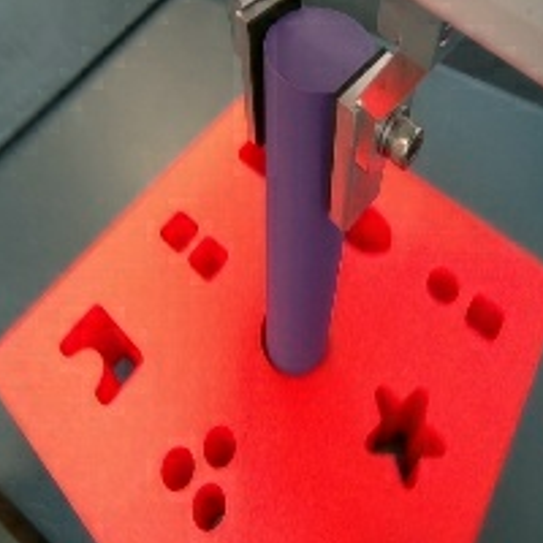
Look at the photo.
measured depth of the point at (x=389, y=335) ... 22 centimetres
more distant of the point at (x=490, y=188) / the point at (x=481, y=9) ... The point at (x=490, y=188)
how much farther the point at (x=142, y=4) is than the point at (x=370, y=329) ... 21 centimetres
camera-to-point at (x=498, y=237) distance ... 25 centimetres
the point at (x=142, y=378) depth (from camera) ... 22 centimetres
